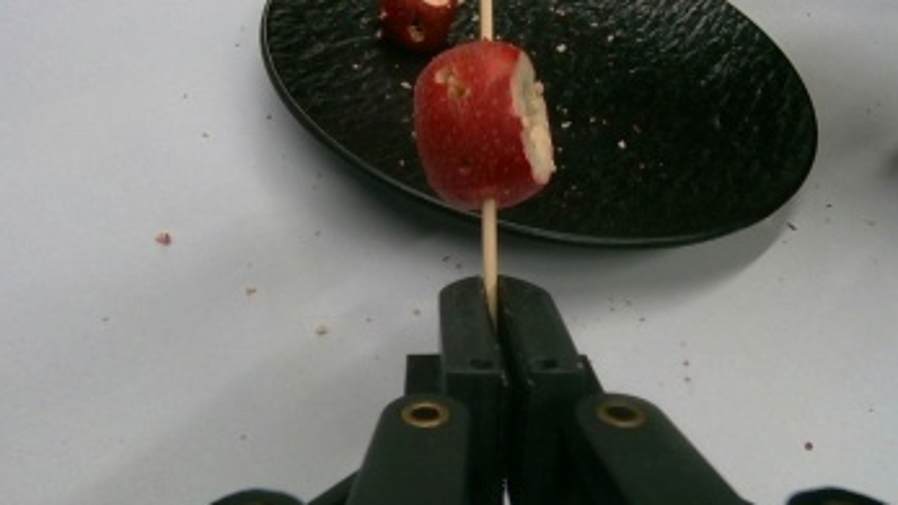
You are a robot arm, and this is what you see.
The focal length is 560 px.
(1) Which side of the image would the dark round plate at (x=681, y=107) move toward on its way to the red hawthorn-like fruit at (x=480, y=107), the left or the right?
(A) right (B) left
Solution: B
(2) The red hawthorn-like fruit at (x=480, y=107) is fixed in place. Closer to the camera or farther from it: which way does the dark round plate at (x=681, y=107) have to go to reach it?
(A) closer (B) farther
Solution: A
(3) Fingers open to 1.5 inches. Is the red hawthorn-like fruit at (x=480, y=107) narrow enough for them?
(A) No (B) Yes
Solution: B
